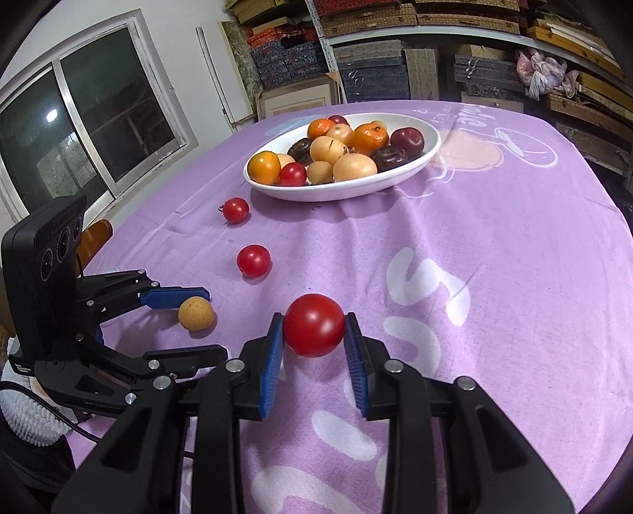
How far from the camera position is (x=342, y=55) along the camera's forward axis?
3.364 feet

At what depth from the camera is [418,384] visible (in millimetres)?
67

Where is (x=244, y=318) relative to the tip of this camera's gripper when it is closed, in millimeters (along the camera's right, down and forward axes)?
(-53, 8, 47)

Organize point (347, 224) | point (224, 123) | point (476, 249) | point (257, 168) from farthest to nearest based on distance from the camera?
point (224, 123)
point (257, 168)
point (347, 224)
point (476, 249)

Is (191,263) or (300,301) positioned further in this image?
(191,263)

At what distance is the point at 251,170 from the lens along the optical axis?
0.25m

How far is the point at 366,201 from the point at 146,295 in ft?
0.72

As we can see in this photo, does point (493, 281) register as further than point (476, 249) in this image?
No

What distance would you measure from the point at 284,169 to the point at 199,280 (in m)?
0.15

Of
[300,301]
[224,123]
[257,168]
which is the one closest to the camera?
[300,301]

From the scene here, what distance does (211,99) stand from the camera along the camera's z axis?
48.77 inches

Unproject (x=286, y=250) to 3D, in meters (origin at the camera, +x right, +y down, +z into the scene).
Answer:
(-0.023, -0.008, 0.217)

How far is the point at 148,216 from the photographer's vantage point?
0.43m

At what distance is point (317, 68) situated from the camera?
3.887 ft

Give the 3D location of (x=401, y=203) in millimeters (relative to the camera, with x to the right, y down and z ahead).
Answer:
(81, -52, 206)

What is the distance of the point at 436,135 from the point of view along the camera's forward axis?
0.23 m

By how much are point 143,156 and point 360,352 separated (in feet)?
5.40

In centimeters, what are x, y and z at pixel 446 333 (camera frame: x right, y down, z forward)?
(7.9, 4.3, 12.4)

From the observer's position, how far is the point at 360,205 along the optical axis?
0.760 feet

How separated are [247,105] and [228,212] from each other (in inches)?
64.84

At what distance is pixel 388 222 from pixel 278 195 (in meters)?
0.11

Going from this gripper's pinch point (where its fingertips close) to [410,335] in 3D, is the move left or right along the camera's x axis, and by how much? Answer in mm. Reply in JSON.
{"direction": "right", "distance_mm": 57}

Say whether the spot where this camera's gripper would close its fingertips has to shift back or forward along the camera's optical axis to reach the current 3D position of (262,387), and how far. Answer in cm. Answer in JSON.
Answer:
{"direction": "back", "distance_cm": 5.7}

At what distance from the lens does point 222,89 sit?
126.0cm

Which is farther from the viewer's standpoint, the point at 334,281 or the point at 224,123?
the point at 224,123

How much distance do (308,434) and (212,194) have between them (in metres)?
0.37

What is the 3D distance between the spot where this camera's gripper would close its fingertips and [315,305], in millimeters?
21
